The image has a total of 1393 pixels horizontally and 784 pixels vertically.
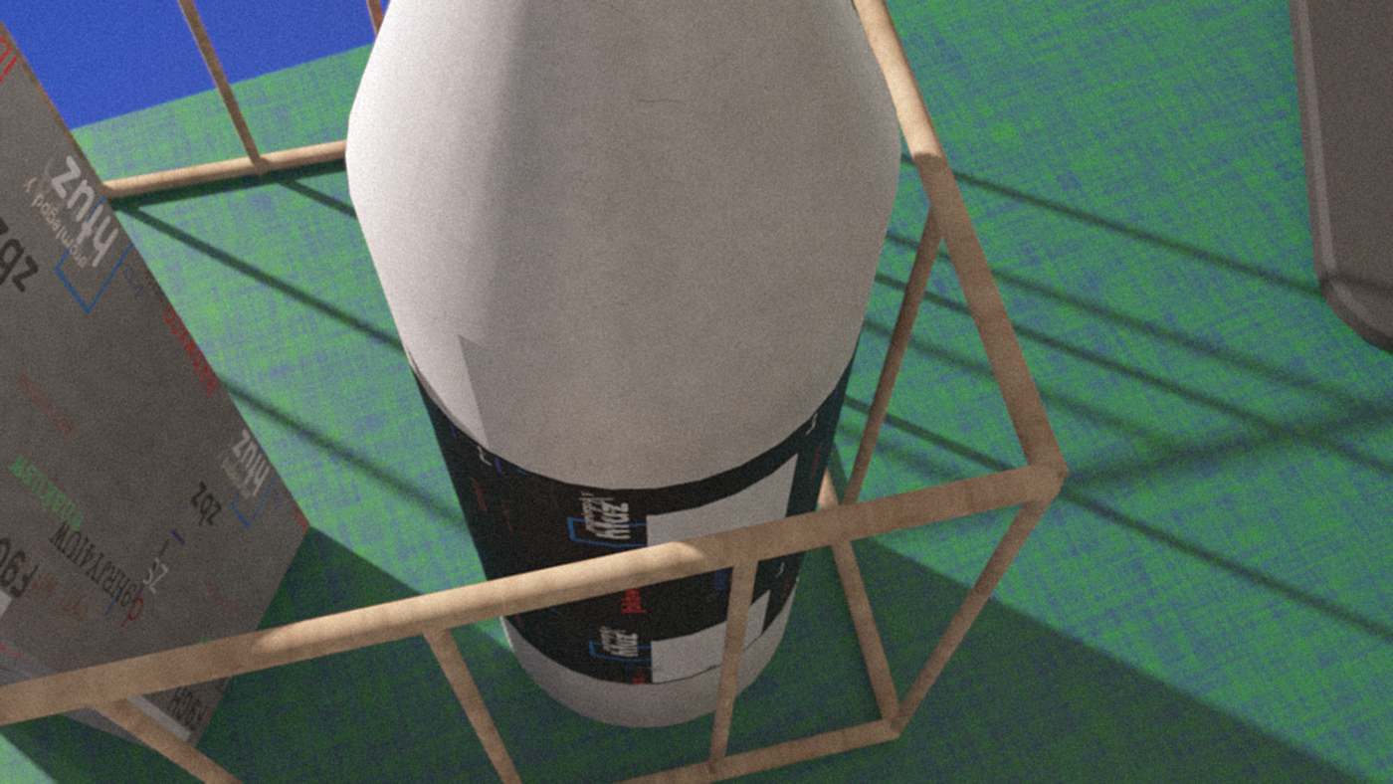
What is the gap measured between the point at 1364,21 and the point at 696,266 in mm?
357

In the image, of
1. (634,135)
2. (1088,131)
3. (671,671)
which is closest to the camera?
(634,135)

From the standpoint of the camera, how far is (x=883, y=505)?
19.4cm

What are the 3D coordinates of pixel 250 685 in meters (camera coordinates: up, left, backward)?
(-0.073, 0.111, -0.340)

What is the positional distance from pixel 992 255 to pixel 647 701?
0.172 meters

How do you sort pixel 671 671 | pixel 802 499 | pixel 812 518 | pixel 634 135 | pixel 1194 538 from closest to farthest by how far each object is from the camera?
1. pixel 634 135
2. pixel 812 518
3. pixel 802 499
4. pixel 671 671
5. pixel 1194 538

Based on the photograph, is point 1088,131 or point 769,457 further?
point 1088,131

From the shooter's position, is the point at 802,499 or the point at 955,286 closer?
the point at 802,499

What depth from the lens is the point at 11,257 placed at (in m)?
0.209

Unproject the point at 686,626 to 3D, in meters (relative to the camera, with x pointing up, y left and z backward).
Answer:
(-0.046, 0.002, -0.268)

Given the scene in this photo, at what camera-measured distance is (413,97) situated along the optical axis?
0.527ft

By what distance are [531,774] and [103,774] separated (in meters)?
0.103

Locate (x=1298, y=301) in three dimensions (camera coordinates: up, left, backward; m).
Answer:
(0.026, -0.174, -0.396)

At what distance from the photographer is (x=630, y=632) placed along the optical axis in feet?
0.876

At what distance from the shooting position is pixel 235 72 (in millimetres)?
1538

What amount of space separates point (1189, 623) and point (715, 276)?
0.776 ft

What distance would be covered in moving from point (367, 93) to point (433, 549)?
0.200m

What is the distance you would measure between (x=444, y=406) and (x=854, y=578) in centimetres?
17.0

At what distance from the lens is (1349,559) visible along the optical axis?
36.1cm

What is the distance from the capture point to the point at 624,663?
286 mm

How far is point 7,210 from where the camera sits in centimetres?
20.5

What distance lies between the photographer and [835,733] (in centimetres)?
33.2
